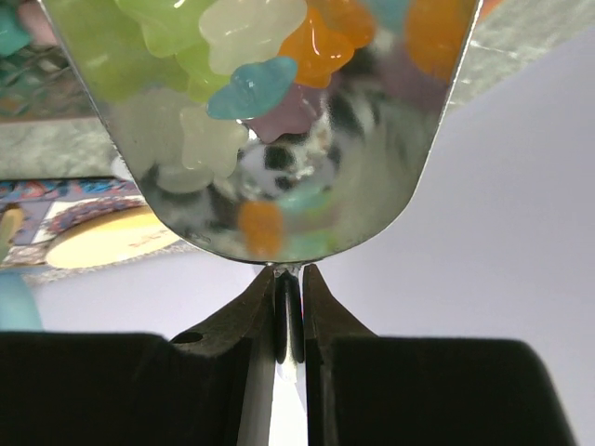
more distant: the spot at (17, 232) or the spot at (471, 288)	the spot at (471, 288)
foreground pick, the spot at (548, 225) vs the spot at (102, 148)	the spot at (102, 148)
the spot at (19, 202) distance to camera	33.2 centimetres
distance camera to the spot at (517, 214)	55.5 centimetres
